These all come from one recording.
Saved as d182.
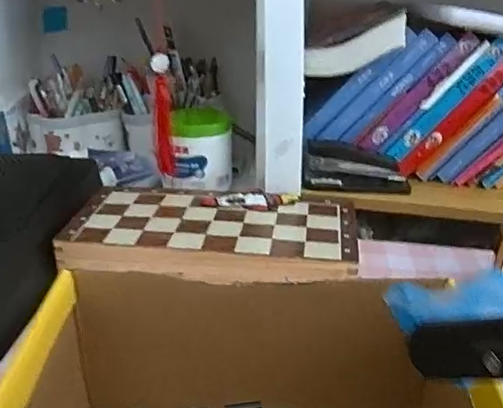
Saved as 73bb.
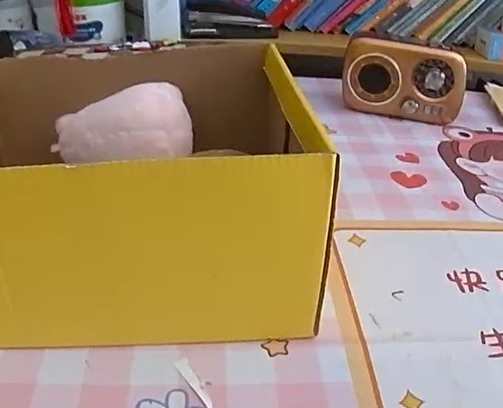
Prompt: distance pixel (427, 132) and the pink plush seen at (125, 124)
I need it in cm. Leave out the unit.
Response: 35.5

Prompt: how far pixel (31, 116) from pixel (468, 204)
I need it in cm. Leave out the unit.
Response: 37.4

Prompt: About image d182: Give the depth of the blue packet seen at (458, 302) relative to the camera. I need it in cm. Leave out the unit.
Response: 17.2

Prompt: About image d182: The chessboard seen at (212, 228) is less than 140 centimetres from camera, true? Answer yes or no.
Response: yes

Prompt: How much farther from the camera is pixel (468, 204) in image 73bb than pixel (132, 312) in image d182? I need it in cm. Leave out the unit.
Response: 13.7

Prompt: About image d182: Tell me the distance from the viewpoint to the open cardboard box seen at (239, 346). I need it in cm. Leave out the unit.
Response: 35.2

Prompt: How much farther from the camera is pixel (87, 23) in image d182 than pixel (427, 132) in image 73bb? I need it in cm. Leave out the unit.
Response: 26.2

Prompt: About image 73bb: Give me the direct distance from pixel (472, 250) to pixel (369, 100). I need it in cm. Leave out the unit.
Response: 26.4

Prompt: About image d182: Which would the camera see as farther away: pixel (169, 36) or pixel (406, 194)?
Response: pixel (169, 36)

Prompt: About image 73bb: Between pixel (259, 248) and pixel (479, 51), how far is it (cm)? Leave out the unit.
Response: 66.1

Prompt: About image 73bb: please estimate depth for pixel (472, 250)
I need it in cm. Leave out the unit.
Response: 41.9

